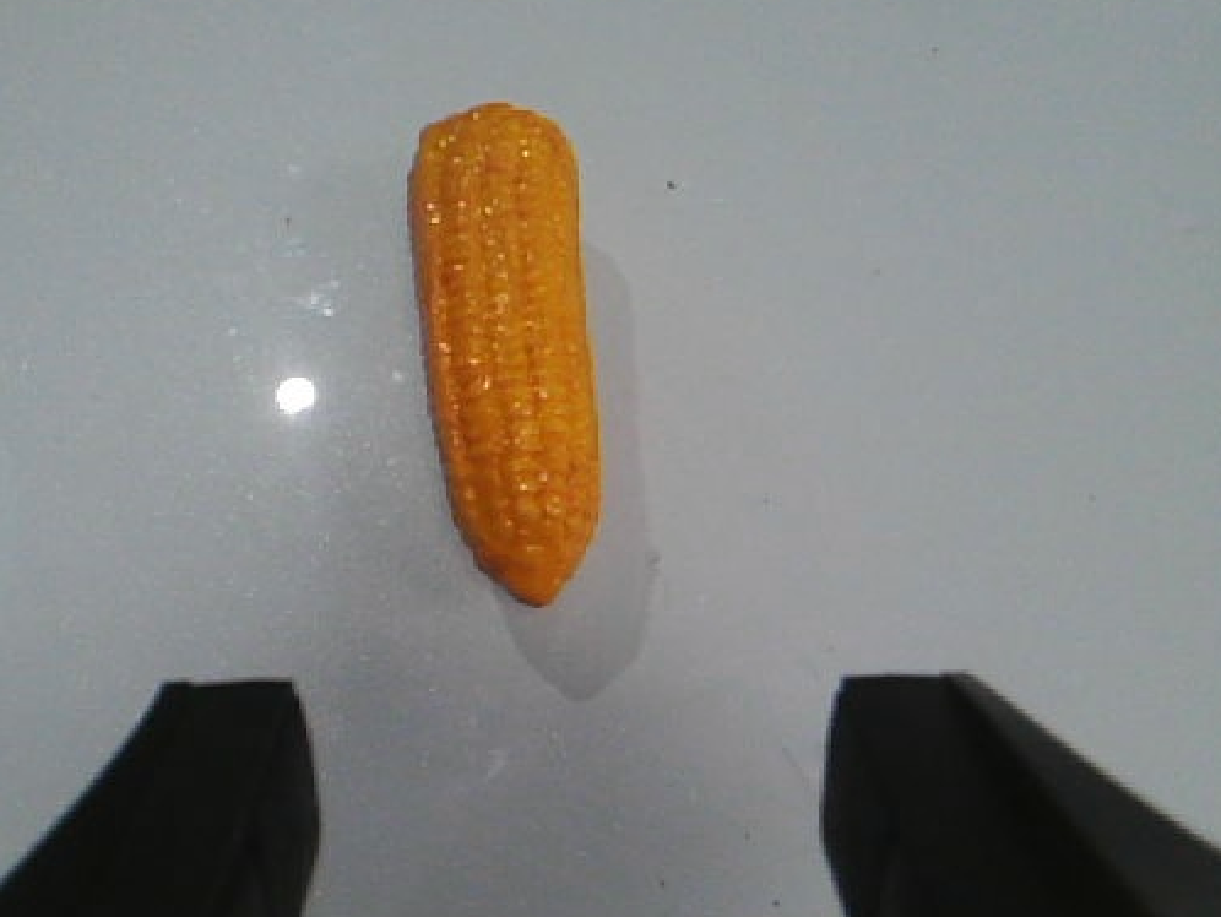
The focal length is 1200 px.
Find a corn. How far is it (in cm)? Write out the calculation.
Pixel: (494, 185)
Edges: (427, 361), (588, 348)
Size in pixels = sqrt((588 - 427)^2 + (361 - 348)^2) = 162 px
True size: about 3.9 cm
Depth = focal length * true size / size in pixels = 1200 * 3.9 / 162 = 28.9 cm
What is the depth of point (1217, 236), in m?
0.329
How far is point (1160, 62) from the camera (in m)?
0.358
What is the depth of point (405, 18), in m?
0.388
